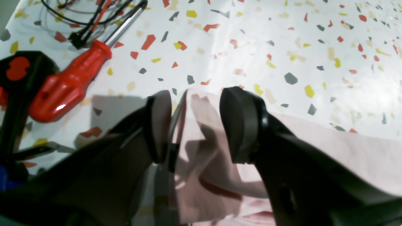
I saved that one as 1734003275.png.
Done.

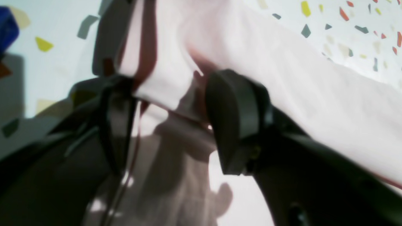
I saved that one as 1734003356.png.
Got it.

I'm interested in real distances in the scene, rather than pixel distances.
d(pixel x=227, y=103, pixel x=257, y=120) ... 1.3 cm.
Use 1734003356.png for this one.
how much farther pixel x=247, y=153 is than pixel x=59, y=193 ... 2.2 cm.
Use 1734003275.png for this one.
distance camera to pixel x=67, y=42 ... 16.9 cm.
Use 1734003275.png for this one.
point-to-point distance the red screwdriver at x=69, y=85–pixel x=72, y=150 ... 5.5 cm.
